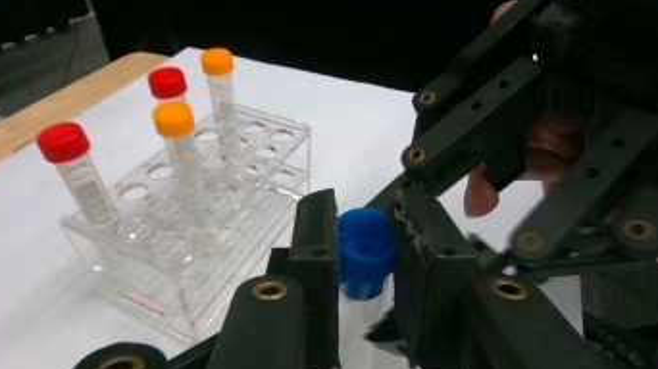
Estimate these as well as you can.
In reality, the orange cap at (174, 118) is 2.0 centimetres wide.
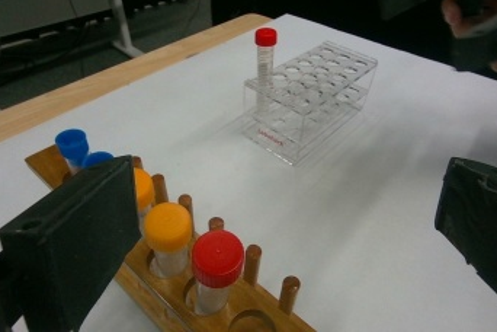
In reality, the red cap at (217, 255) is 2.0 centimetres wide.
